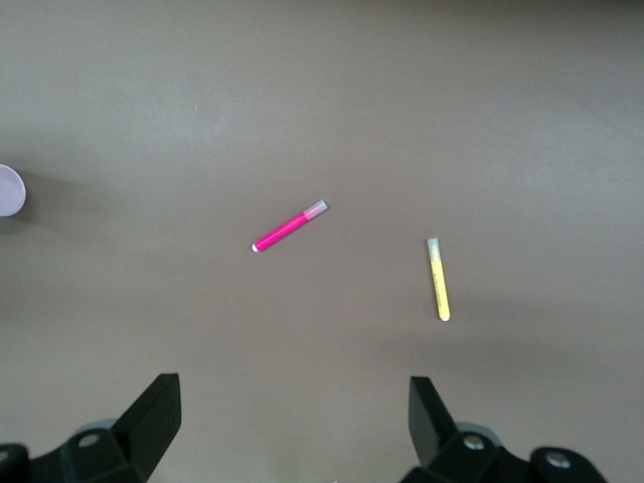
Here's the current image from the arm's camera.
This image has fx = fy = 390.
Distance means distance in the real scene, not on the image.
point-to-point distance pixel (x=202, y=386)–pixel (x=404, y=233) ... 418 mm
d(pixel (x=305, y=273), pixel (x=584, y=225)) ... 437 mm
pixel (x=588, y=119) z-depth ... 572 mm
depth at pixel (x=212, y=267) ... 621 mm
d(pixel (x=588, y=119), pixel (x=511, y=98)) ... 119 mm
